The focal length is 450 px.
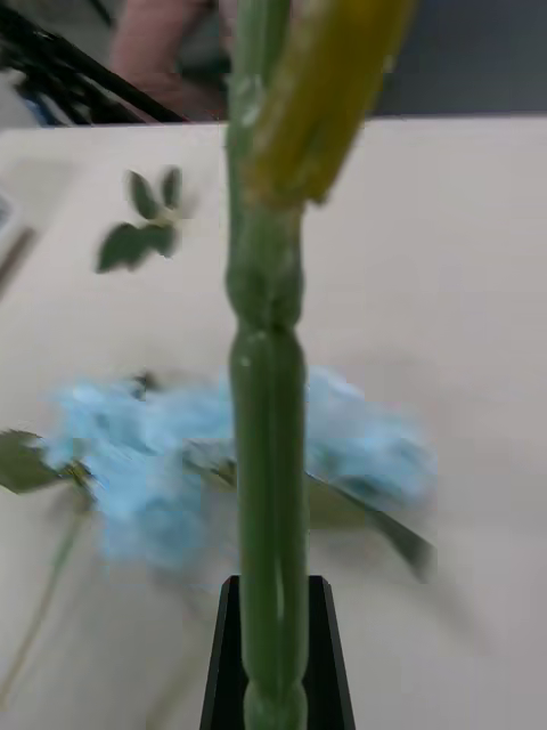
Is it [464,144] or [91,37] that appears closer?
[464,144]

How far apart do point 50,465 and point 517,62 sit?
1595 millimetres

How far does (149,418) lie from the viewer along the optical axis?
0.268m

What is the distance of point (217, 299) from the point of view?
1.347ft

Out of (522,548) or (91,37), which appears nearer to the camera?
(522,548)

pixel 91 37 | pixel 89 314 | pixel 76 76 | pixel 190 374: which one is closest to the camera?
pixel 190 374

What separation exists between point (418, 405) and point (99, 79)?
101.6 centimetres

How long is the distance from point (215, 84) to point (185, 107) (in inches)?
4.93

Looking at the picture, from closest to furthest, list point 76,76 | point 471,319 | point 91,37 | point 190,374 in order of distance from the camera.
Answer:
1. point 471,319
2. point 190,374
3. point 76,76
4. point 91,37

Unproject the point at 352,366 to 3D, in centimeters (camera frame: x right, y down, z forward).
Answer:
(6.0, 0.0, 31.7)

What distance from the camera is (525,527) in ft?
0.761

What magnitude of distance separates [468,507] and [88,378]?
36.9 cm

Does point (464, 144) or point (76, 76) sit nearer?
point (464, 144)

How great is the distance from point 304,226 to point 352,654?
0.316 metres

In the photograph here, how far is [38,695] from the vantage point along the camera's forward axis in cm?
34.0

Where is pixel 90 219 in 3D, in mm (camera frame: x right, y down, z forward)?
(-232, -192, 583)

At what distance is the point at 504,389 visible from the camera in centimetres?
26.3

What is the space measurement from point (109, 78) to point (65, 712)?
110.2 centimetres

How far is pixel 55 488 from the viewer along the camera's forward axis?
1.372 ft

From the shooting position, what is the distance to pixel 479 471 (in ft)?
0.830

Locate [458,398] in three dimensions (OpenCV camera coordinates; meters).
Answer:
(0.117, 0.020, 0.274)

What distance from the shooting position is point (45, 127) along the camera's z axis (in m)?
0.929

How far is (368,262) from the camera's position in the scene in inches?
13.53
